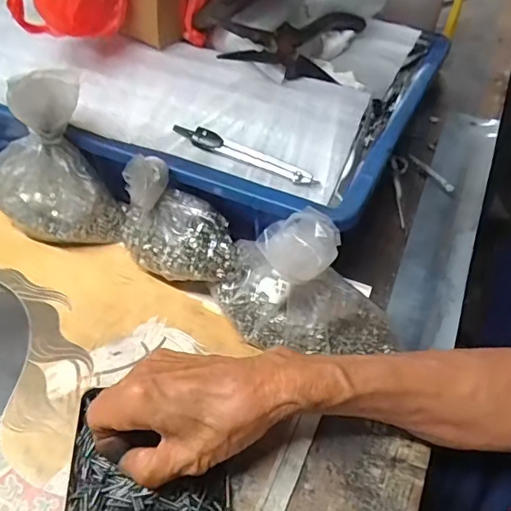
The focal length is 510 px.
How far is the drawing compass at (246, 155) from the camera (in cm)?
38.1
